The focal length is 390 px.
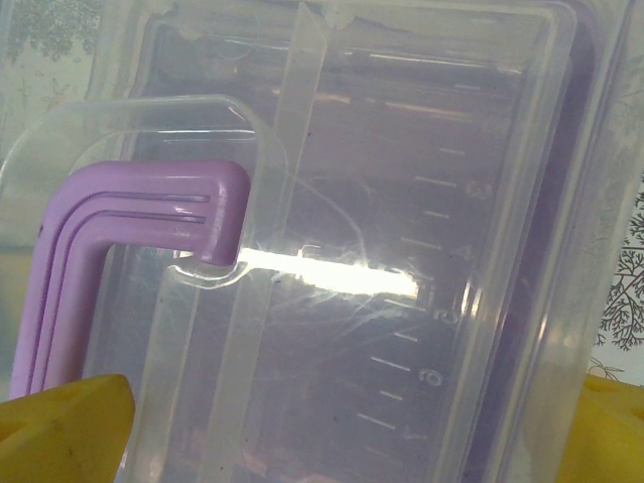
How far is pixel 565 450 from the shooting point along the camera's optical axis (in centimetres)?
8.0

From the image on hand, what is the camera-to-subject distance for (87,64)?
0.245 meters

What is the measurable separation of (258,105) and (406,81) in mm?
54

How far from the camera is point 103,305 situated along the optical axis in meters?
0.135

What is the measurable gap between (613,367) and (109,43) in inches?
12.44

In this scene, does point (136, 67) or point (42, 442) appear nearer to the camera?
point (42, 442)

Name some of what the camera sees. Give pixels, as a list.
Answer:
- purple handle [70, 302]
- clear lid [402, 179]

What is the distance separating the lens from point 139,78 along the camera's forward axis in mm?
231

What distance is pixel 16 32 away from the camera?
0.861 feet

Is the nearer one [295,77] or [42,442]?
[42,442]

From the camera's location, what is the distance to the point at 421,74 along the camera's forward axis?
0.127m

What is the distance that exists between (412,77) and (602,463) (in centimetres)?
11.2

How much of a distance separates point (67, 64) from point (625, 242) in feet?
1.059

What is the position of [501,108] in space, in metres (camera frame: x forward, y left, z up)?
(0.118, -0.054, 0.040)

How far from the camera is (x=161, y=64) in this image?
0.224 m

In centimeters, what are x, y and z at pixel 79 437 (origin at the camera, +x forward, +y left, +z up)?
(7.5, 4.7, -3.8)

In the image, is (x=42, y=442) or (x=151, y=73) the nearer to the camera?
(x=42, y=442)

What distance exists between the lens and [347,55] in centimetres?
13.6
